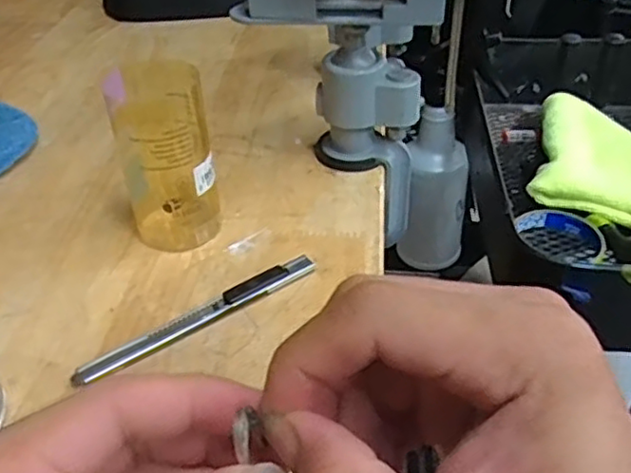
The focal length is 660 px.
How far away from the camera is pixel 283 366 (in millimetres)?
171

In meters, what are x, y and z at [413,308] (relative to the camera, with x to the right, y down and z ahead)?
(0.024, 0.018, 0.161)

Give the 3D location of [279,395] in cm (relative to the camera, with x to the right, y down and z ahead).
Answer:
(-0.9, 4.2, 17.2)

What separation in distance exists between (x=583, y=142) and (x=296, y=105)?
0.322 m

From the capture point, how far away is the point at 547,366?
152 millimetres

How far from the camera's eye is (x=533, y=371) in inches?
6.00

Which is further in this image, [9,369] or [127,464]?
[9,369]

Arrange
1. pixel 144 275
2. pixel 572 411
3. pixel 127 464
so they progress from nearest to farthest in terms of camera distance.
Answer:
pixel 572 411, pixel 127 464, pixel 144 275

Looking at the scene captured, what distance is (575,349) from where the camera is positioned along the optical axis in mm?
154

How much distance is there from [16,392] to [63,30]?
0.449 metres

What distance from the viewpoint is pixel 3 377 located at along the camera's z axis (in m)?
0.311

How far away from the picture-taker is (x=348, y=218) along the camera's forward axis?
1.309 feet

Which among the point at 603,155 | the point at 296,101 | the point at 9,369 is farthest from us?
the point at 603,155

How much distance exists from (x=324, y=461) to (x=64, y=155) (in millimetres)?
369

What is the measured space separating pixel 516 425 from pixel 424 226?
695 mm

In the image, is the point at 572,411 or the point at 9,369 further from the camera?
the point at 9,369

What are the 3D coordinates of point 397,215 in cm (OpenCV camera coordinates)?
(5.9, -1.5, 47.2)

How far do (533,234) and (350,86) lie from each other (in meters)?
0.297

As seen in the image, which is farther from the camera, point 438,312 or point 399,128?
point 399,128

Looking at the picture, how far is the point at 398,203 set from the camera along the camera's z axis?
46.8cm

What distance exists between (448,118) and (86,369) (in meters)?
0.558

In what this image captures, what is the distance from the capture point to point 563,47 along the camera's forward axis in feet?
2.538

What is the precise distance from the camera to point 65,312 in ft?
1.139
